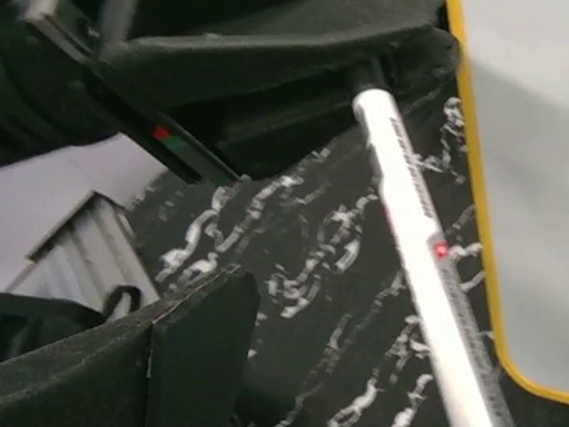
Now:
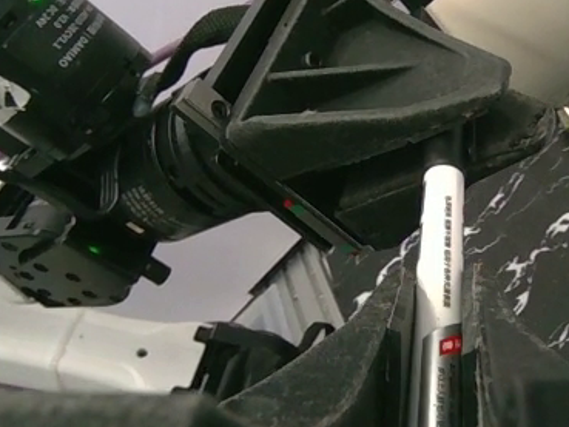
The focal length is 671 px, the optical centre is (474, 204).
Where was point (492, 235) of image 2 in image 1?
[316, 184]
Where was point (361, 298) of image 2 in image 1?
[170, 256]
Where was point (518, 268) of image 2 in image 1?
[345, 218]
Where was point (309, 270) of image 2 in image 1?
[103, 229]
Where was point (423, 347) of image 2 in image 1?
moved
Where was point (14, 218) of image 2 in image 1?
out of view
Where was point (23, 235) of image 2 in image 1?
out of view
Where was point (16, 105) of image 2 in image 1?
moved
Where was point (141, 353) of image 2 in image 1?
out of view
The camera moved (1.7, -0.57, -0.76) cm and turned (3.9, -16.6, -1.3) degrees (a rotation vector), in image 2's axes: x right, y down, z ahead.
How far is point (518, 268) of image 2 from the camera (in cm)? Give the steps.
Match in image 1: (345, 218)
Lens distortion: small
Corrected for the turn = (345, 218) rotated by (-3.9, 16.6, 1.3) degrees = (540, 263)
Disparity in x = 540 − 518 = 22 px
Pixels from centre = 540 − 474 = 66 px
Depth = (focal length × move right − pixels from centre × move ahead) ÷ disparity = (671 × 1.7 − 66 × (-0.76)) ÷ 22 = (1140.7 − (-50.16)) ÷ 22 = 1190.86 ÷ 22 = 54.1 cm
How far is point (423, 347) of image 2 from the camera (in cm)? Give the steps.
Match in image 1: it moved, so can't triangulate
Estimated depth ≈ 12.5 cm
